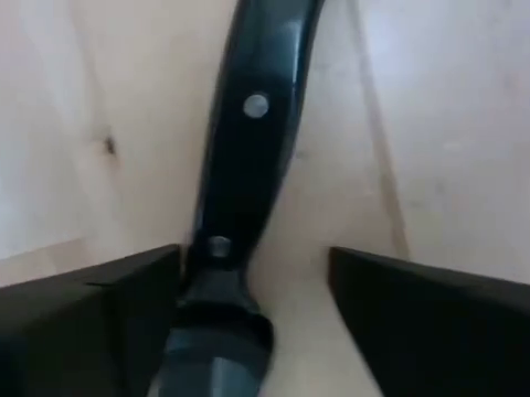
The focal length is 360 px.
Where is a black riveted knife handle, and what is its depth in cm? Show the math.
Location: (264, 65)
Endpoints: (209, 129), (293, 145)
Span in the image = sqrt((293 - 209)^2 + (145 - 129)^2) = 86 px
True span: about 2.0 cm
Depth = focal length * true span / span in the image = 360 * 2.0 / 86 = 8.4 cm
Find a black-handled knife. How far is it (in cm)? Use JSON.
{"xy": [220, 341], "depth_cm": 9.6}
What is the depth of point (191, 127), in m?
0.091
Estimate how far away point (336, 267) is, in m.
0.092
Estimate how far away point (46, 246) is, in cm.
10.4
